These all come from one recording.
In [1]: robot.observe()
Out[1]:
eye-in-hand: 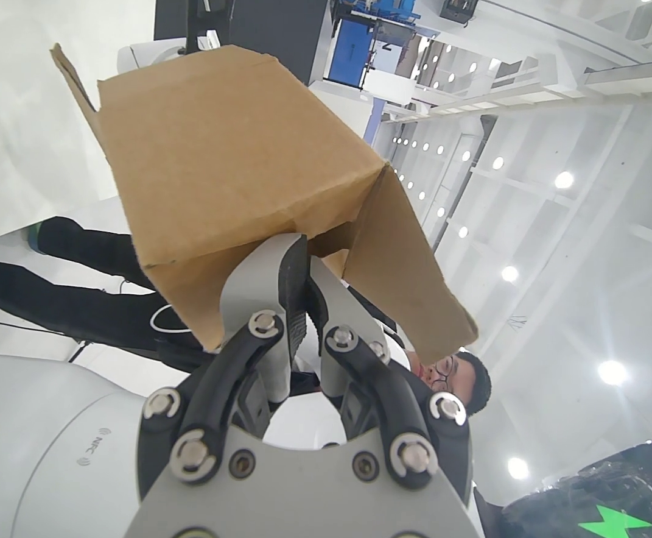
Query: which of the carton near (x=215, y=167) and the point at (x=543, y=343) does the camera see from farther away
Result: point at (x=543, y=343)
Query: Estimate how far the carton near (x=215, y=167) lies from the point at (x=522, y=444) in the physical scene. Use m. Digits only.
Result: 4.53
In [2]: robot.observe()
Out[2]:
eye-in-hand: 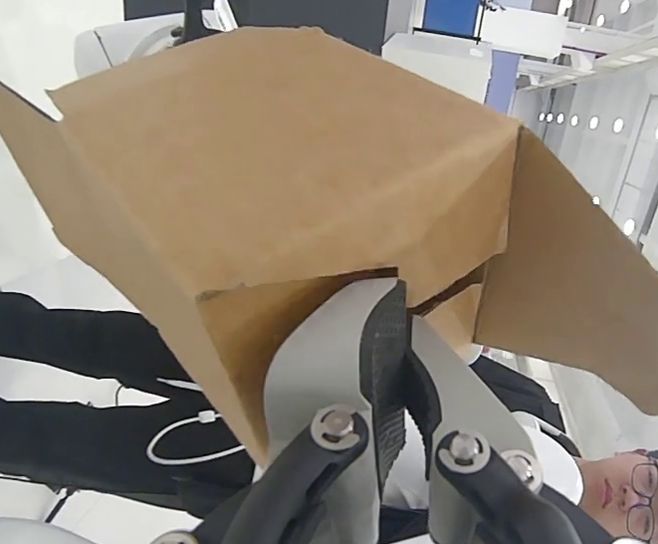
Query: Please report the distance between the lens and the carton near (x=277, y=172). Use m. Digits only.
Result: 0.13
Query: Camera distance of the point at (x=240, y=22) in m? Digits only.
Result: 0.28
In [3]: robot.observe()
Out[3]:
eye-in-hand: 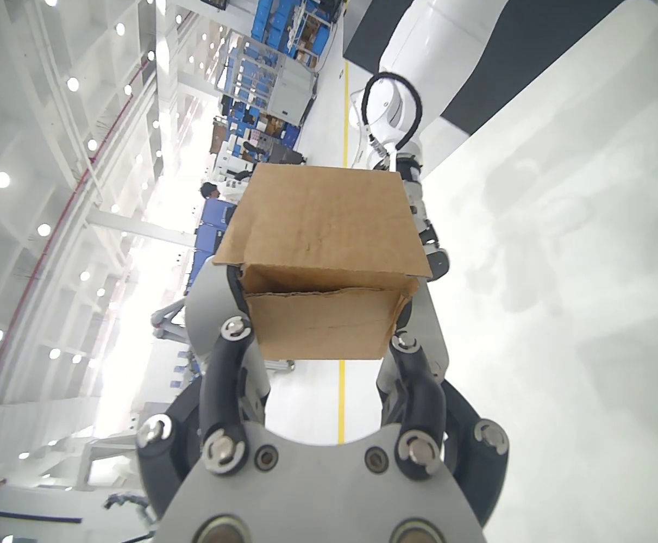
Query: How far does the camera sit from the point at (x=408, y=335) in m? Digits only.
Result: 0.09
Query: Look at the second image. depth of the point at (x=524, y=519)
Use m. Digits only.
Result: 0.07
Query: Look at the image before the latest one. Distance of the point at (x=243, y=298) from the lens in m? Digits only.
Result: 0.11
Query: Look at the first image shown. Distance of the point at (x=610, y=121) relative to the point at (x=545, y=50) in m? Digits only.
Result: 1.99
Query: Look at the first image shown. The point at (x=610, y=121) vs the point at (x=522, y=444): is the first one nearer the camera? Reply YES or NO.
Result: NO.
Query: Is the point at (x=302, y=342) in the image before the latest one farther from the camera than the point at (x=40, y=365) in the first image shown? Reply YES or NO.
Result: NO.
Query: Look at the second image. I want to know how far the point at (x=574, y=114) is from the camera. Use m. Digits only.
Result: 7.32
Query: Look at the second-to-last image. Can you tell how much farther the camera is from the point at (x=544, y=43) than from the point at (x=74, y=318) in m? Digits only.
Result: 5.14
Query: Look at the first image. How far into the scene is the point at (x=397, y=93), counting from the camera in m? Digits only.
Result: 6.20
